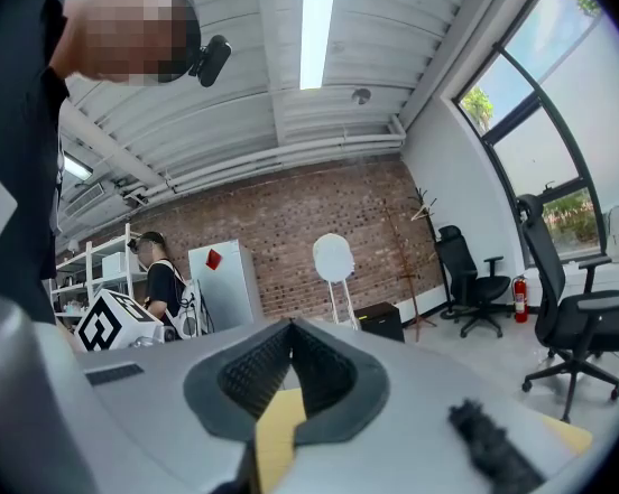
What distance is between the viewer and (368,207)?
2.263 m

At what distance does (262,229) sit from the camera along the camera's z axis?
2111mm

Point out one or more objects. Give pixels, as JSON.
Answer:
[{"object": "bulb", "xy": [334, 258]}]

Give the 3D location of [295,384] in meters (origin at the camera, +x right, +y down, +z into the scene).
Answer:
(-0.114, 1.378, 1.430)

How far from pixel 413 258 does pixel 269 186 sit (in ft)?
7.426

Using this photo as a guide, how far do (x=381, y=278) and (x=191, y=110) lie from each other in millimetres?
3028

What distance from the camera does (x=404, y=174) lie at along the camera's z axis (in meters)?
2.416

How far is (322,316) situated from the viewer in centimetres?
201.8

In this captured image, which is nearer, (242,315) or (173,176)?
(242,315)

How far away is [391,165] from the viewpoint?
95.40 inches

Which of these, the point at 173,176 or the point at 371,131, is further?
the point at 371,131

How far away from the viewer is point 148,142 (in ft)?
4.211

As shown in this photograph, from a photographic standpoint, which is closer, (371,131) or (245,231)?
(245,231)

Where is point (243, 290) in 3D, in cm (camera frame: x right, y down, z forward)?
(-57.5, 39.5, 140.7)

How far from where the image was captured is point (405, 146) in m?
2.324

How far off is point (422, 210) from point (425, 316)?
147.8cm

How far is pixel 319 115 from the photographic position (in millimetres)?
1851

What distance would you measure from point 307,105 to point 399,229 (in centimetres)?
203.7
